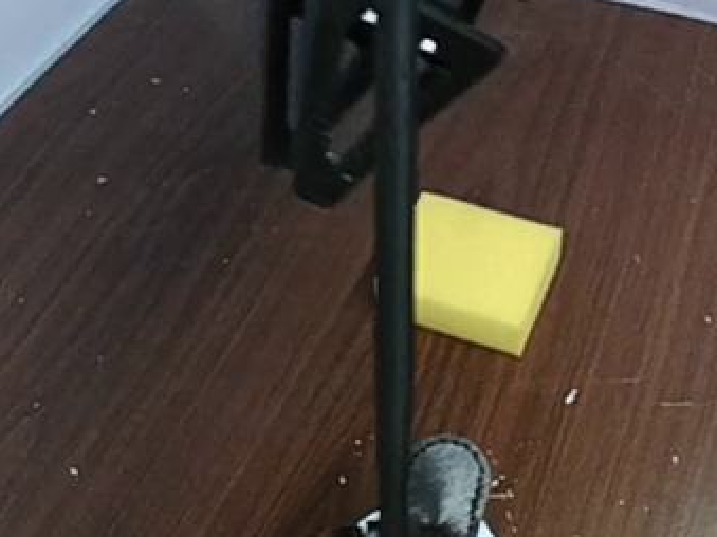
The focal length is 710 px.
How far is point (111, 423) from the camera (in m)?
0.367
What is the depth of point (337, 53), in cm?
21.1
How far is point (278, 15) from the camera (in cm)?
26.8
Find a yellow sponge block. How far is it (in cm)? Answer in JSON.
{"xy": [485, 263], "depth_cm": 37.8}
